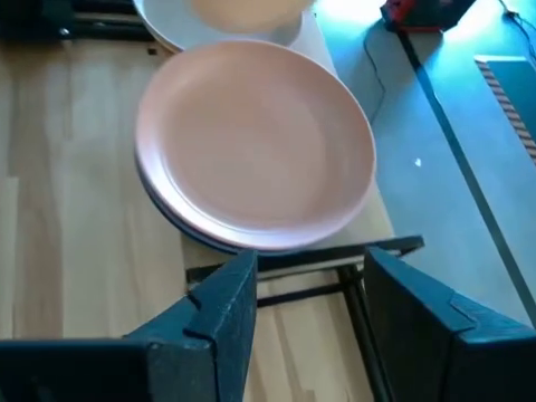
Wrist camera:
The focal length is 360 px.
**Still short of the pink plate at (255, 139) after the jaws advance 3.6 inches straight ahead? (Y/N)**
Y

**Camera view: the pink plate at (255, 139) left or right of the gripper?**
Left for the pink plate at (255, 139).

